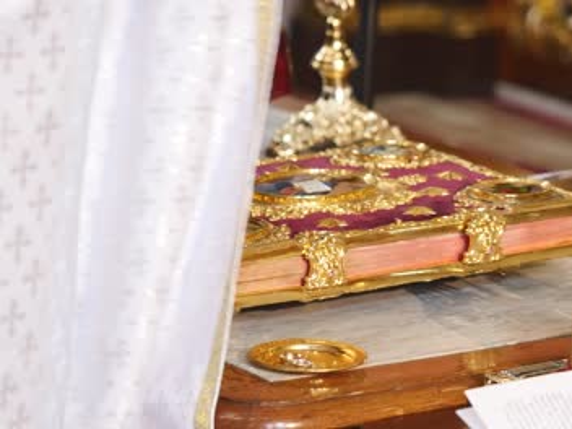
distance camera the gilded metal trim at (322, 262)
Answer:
8.4 ft, roughly.
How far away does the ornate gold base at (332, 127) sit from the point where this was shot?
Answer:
Close to 10.2 ft.
